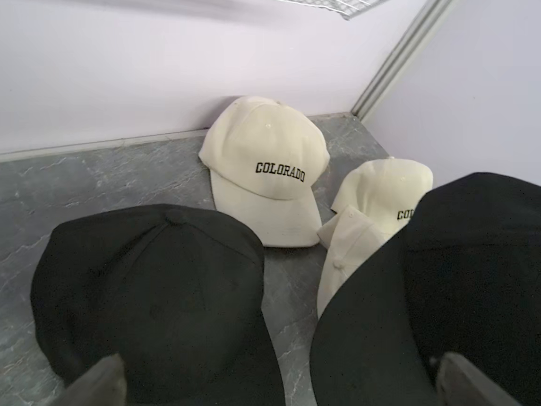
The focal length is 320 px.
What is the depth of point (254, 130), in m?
0.451
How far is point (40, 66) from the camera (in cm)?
34.1
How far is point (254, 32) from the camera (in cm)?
47.7
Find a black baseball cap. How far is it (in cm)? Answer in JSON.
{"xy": [149, 279], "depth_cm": 23.6}
